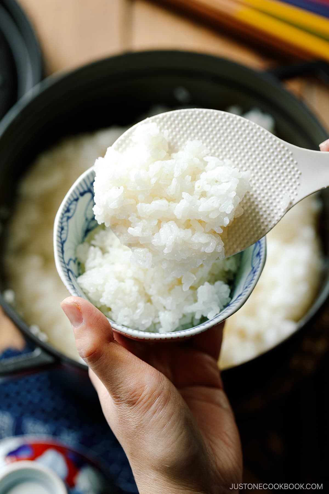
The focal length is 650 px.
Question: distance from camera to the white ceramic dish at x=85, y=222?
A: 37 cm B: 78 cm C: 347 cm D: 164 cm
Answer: A

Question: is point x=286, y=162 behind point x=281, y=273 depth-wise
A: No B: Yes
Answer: A

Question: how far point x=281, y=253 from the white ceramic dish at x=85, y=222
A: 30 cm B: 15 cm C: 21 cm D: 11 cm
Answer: C

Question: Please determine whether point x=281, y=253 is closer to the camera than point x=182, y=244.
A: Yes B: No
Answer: B

